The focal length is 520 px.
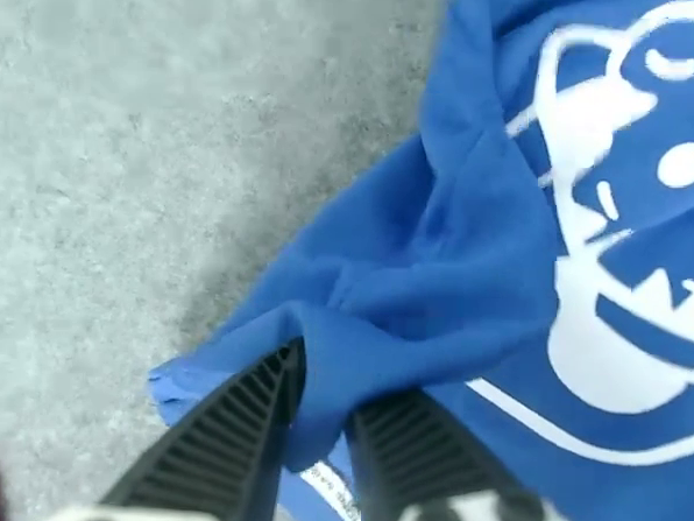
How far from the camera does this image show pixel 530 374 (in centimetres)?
14.4

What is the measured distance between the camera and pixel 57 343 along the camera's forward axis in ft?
0.70

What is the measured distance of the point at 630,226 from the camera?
0.13 meters

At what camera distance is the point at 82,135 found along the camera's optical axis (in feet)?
0.67

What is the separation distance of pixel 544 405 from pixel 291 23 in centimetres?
14.3

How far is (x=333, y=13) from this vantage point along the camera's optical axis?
0.568 feet

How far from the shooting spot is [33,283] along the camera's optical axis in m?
0.22

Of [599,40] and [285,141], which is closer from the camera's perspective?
[599,40]

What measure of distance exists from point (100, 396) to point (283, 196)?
111mm

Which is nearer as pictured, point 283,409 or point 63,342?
point 283,409

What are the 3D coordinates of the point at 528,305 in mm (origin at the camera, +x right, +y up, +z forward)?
(42, -11, 122)

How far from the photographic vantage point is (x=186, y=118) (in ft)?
0.63

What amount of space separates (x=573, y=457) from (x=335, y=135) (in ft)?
0.39

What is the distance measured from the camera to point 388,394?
0.364 feet

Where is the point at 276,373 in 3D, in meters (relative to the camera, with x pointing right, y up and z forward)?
(-0.016, -0.025, 0.116)

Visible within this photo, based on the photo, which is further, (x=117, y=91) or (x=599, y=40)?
(x=117, y=91)

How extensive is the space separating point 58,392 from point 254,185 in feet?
0.39
